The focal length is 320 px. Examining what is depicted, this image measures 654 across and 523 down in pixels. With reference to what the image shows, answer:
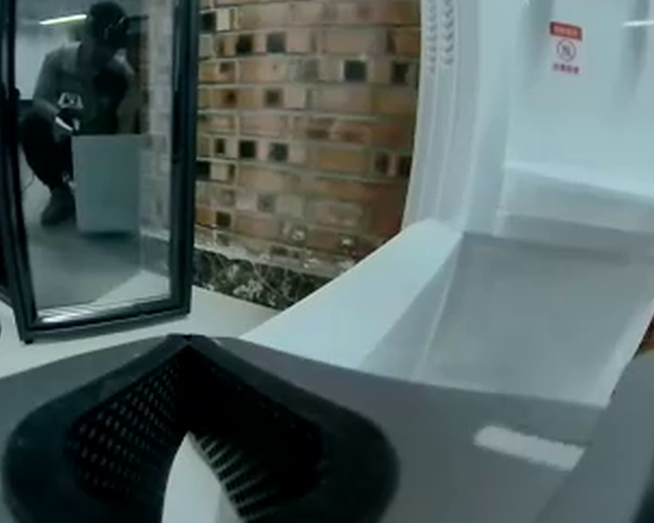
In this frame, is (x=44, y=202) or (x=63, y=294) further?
(x=63, y=294)

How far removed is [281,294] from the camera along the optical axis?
2.713ft

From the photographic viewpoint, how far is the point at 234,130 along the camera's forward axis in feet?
2.25

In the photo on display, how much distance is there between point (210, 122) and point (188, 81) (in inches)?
7.51

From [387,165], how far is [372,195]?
70 millimetres

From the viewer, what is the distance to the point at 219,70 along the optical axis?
0.62m

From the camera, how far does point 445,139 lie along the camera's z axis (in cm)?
34.3

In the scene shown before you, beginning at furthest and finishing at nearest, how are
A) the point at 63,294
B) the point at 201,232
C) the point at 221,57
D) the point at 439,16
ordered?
the point at 201,232 → the point at 221,57 → the point at 63,294 → the point at 439,16

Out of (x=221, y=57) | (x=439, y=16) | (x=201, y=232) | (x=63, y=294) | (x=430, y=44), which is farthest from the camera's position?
(x=201, y=232)

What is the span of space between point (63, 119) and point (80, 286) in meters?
0.34

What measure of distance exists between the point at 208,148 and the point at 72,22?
0.42 metres

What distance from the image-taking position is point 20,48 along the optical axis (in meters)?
0.27

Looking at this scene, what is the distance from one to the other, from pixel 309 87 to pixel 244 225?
357 mm

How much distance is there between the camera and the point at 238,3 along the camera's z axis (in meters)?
0.56

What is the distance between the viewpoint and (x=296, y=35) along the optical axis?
1.910 feet

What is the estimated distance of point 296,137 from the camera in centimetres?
67.7

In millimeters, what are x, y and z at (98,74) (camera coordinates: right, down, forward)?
(-367, -312, 391)

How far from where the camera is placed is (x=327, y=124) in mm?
659

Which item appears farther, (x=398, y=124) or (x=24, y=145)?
(x=398, y=124)

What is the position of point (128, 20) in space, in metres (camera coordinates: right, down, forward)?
(-0.313, -0.417, 0.387)

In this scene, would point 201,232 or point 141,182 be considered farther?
point 201,232

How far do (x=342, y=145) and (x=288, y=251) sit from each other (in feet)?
0.90

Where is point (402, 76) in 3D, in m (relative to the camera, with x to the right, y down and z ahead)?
(0.169, -0.340, 0.602)
